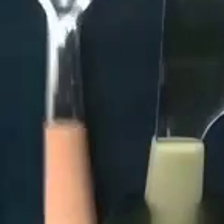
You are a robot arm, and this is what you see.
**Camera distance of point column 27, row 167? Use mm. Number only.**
139

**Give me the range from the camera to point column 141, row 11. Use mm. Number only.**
120

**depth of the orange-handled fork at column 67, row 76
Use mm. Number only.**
124

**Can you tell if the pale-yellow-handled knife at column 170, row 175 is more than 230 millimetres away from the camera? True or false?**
False.

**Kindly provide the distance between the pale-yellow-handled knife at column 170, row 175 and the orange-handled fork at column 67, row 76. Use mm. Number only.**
41

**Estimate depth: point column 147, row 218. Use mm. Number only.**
92

